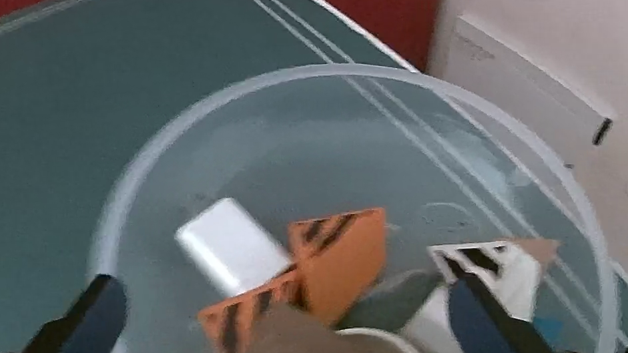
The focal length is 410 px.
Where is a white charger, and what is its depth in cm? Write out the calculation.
Location: (226, 243)
Opposite edges: (203, 273), (260, 225)
Span in the image = sqrt((260 - 203)^2 + (273 - 225)^2) = 75 px
Real span ≈ 3.1 cm
Depth = focal length * real span / span in the image = 410 * 3.1 / 75 = 16.9 cm
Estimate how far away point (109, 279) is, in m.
0.093
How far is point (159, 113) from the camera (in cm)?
25.0
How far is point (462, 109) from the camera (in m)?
0.211
